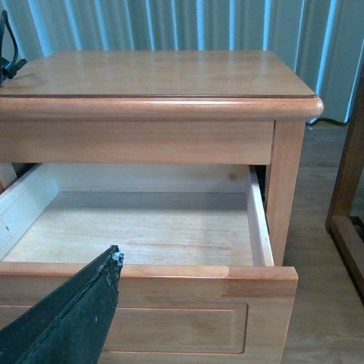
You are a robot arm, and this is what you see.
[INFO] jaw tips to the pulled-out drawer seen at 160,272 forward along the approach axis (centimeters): 10
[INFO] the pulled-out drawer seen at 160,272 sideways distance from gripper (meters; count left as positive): +0.05
